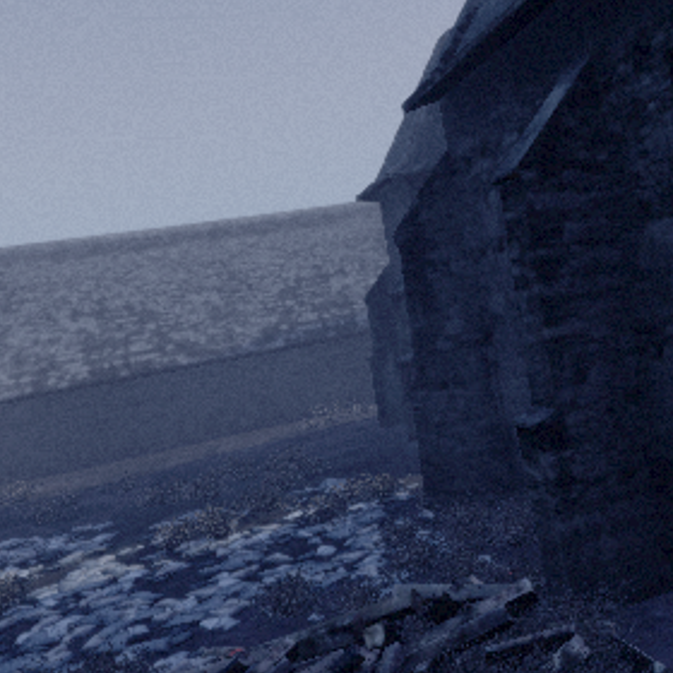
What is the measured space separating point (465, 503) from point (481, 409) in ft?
5.42

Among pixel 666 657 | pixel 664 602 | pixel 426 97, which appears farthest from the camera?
pixel 426 97

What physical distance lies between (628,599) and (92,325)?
26797 mm

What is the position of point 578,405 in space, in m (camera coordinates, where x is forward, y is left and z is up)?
(8.45, -2.74, -0.75)

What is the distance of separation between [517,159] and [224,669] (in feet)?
20.4

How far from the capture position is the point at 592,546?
27.8 ft

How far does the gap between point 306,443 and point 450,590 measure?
16.5 m

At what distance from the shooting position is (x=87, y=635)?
11687mm

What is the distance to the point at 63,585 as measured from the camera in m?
14.2

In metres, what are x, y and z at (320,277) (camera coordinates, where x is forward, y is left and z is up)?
(34.37, 0.51, 2.73)

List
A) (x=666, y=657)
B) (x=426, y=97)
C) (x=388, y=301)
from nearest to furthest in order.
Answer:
(x=666, y=657) < (x=426, y=97) < (x=388, y=301)

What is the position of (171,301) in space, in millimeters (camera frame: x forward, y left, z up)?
(33158, 6608, 1607)

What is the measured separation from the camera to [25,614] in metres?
13.1

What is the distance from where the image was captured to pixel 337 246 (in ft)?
119

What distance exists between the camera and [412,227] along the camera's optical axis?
1332 cm

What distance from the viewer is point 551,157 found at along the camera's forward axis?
8.42 m

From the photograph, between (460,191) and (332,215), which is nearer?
(460,191)

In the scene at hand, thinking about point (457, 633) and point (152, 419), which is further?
point (152, 419)

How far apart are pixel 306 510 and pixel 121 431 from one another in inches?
630

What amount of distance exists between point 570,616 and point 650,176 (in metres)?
4.72

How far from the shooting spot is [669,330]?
8.11 m

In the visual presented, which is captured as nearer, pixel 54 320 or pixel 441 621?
pixel 441 621

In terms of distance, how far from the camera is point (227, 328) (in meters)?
31.9
